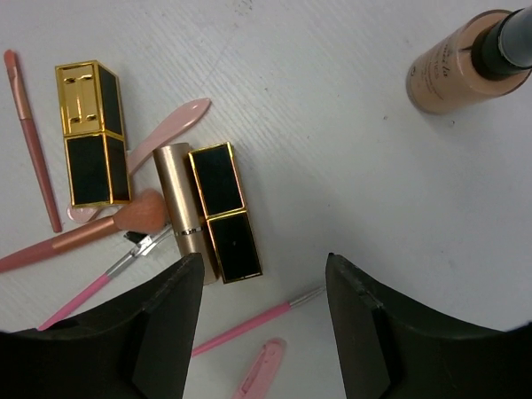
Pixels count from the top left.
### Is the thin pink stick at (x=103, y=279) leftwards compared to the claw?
yes

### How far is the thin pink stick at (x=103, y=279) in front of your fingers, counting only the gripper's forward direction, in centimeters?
approx. 2.4 centimeters

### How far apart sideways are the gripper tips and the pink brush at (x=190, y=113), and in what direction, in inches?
left 1.7 inches

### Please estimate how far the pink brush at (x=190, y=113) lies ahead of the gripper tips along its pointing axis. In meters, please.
approx. 0.090 meters

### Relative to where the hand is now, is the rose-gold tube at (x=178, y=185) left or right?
left

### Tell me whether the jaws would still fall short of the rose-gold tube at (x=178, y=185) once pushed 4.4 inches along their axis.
no

